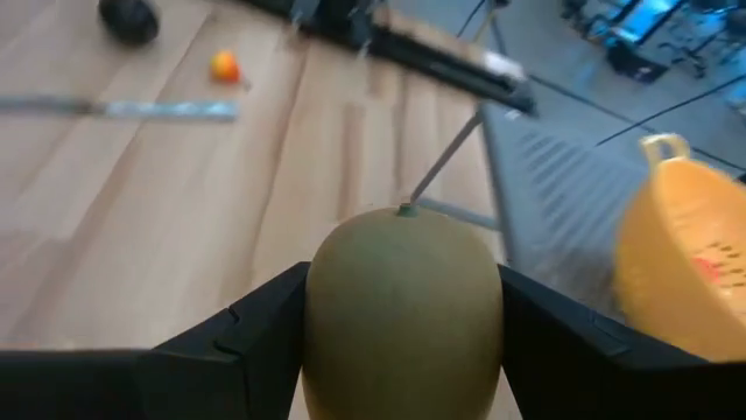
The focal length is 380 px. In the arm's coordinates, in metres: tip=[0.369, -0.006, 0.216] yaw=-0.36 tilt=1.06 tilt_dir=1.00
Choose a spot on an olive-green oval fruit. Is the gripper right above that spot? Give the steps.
Olive-green oval fruit: at (402, 351)
Where the gripper would land: (405, 276)
Offset right in the picture ≈ -0.010 m
Offset up in the picture ≈ -0.027 m
Picture right, in the arm's axes = (cos(yaw), sin(yaw)) = (cos(-0.36), sin(-0.36)) = (0.936, -0.352)
Picture up, in the arm's axes = (-sin(yaw), cos(yaw)) = (0.352, 0.936)
Move = offset right * picture right + offset up * picture up = -0.010 * (0.936, -0.352) + (-0.027) * (0.352, 0.936) = (-0.019, -0.022) m
Goal = tip + move = (0.369, -0.006) + (-0.019, -0.022) = (0.350, -0.028) m
Length of the move = sqrt((-0.019)^2 + (-0.022)^2) = 0.029 m
Lined up (within 0.02 m)? 0.029 >= 0.02, so no
